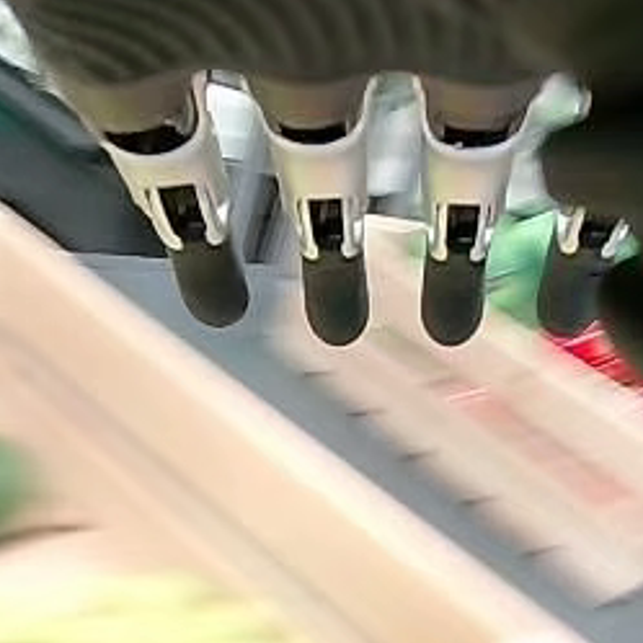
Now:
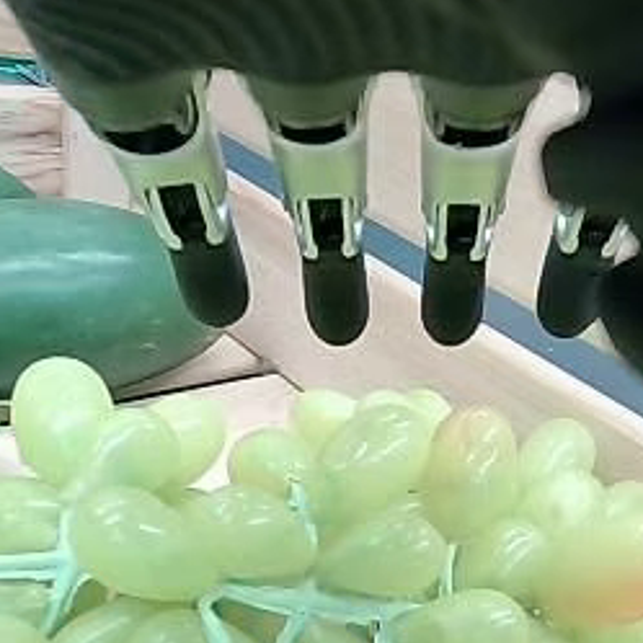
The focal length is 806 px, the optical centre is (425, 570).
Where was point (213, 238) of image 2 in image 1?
on the gripper
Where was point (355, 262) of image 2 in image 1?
on the gripper
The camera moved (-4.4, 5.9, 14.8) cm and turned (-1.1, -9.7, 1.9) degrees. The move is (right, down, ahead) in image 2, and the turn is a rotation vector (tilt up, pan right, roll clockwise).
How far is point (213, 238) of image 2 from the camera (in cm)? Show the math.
Match in image 1: it moves with the camera, so can't triangulate
Depth by eye ≈ 15.2 cm
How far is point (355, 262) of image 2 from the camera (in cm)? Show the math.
Match in image 1: it moves with the camera, so can't triangulate
Depth by eye ≈ 16.5 cm
